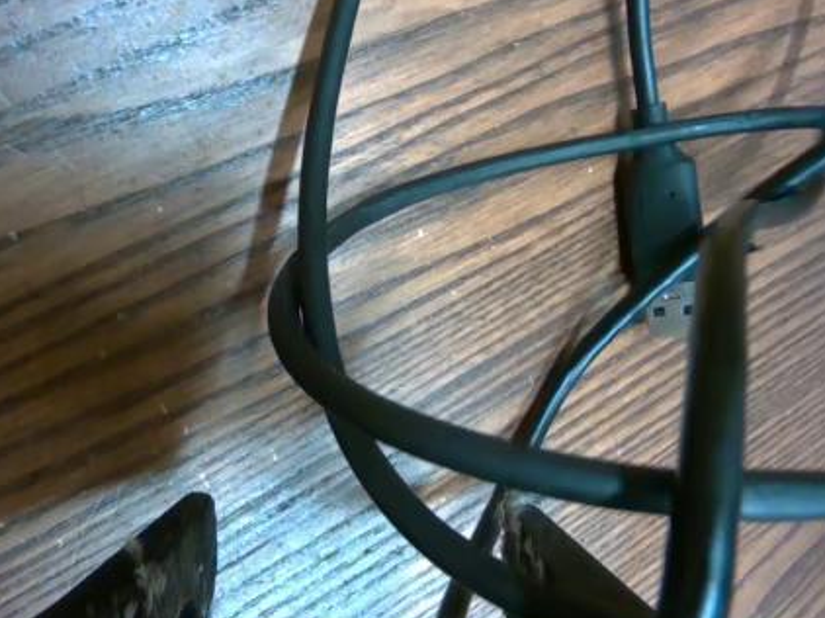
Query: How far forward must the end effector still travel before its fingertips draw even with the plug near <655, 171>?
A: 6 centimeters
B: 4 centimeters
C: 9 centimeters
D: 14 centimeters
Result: A
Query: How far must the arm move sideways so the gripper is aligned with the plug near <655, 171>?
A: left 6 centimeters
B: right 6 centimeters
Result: B
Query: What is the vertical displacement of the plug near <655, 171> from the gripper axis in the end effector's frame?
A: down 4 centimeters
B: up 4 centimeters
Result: B
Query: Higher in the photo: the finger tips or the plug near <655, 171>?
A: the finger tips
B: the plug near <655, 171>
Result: B
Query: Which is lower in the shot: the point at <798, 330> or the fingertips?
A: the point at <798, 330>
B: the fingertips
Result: B
